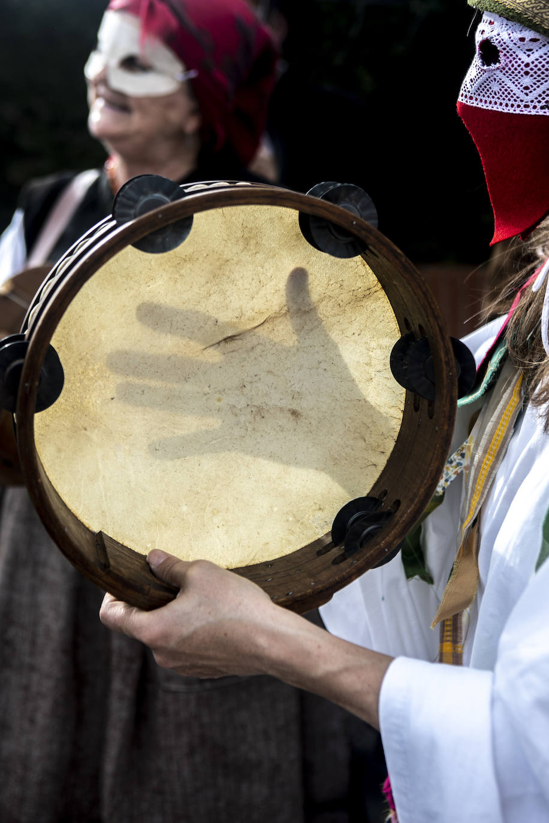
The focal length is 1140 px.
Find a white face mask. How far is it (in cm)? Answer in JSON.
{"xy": [134, 59], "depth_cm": 131.1}
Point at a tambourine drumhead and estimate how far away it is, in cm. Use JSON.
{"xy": [218, 391], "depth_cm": 81.7}
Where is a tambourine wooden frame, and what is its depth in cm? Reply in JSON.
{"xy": [394, 481], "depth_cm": 82.3}
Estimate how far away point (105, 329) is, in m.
0.78
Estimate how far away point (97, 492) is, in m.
0.80
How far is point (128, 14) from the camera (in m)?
1.30
